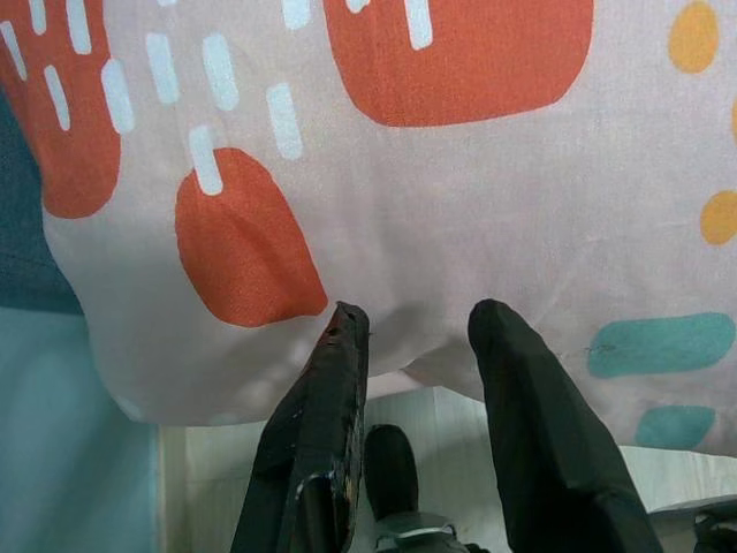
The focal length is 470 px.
1. When you look at this picture and think about how far things are from the camera, which would you say is nearer, the spot at pixel (x=364, y=222) or the spot at pixel (x=349, y=502)?
The spot at pixel (x=349, y=502)
2. When you look at this picture and think about how far things are from the camera, which would you say is nearer, the spot at pixel (x=422, y=239) or the spot at pixel (x=480, y=362)?
The spot at pixel (x=480, y=362)
3. depth of the spot at pixel (x=137, y=324)
Give it in cm.
14.5 cm
4. i need the depth for the spot at pixel (x=223, y=322)
Give it in cm.
14.0 cm
5. Looking at this photo, what's the depth of the spot at pixel (x=311, y=307) in cm?
13.9 cm
